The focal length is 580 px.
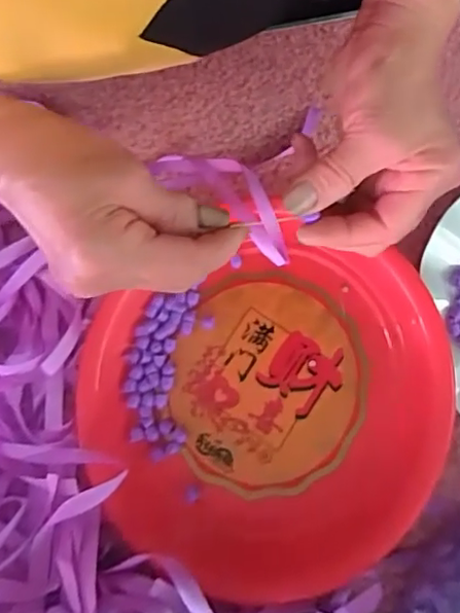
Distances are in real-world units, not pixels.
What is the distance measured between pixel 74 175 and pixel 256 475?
0.760 feet

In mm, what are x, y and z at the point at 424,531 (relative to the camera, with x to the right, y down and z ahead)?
(123, 133, 396)

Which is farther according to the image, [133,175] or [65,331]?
[65,331]

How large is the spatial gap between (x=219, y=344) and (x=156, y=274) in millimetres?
142

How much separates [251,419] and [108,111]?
24.8cm

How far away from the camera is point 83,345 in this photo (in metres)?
0.414

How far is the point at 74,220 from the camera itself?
27.1cm

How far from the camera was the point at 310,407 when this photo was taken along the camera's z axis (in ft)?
1.329

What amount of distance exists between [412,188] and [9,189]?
19.6 centimetres

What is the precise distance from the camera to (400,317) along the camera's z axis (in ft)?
1.279

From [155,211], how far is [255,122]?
17.4 centimetres

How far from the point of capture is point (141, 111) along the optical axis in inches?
17.46

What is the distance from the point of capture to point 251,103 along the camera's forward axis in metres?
0.434

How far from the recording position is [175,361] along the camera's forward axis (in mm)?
419

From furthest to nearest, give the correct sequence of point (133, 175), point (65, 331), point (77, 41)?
point (65, 331) → point (133, 175) → point (77, 41)

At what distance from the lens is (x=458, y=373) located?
0.380 m

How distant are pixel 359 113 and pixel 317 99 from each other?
0.546 feet

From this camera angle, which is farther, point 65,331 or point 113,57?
point 65,331

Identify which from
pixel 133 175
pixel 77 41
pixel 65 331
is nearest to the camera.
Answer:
pixel 77 41

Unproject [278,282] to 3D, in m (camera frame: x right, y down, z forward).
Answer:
(0.035, -0.020, 0.416)

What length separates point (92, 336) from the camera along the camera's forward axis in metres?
0.414

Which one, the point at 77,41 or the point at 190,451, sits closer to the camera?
the point at 77,41

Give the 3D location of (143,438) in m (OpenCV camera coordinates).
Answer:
(-0.052, 0.077, 0.417)
